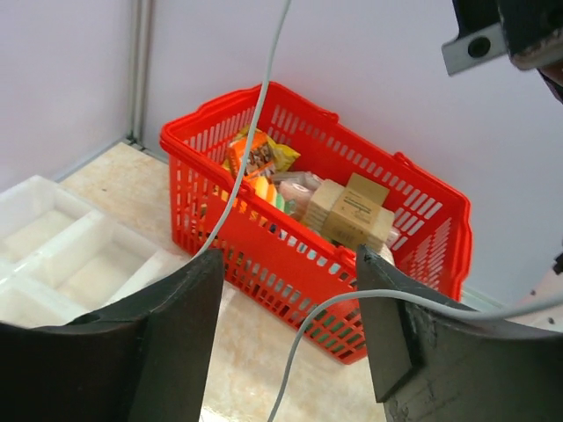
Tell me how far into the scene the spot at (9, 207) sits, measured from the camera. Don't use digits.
fifty centimetres
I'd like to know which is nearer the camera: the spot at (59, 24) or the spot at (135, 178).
the spot at (59, 24)
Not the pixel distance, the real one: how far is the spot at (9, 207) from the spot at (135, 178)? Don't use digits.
twenty-four centimetres
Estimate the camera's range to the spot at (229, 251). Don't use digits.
fifty-five centimetres
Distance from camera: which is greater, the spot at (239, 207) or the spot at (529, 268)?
the spot at (529, 268)
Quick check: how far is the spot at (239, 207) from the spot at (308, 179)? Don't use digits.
twenty-five centimetres
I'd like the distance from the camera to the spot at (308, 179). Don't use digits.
sixty-nine centimetres
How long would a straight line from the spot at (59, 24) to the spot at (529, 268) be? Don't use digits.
ninety-eight centimetres
